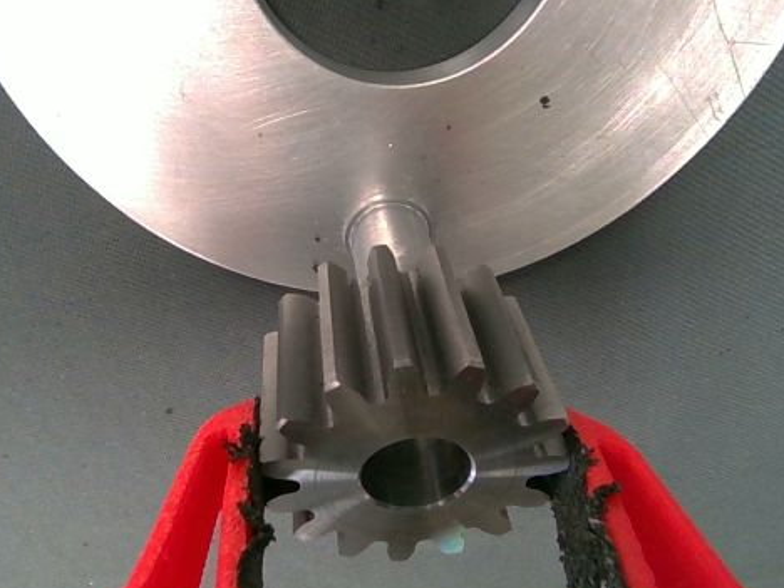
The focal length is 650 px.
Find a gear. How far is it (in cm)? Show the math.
Pixel: (412, 411)
Edges: (262, 402), (560, 402)
Span in pixels = 560 − 262 = 298 px
Real span ≈ 3.8 cm
Distance from the camera = focal length × real span / span in pixels = 650 × 3.8 / 298 = 8.3 cm
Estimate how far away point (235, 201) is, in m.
0.12
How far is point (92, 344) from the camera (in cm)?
14.2
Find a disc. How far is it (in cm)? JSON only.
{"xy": [116, 14], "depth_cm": 10.1}
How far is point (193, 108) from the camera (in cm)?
11.0
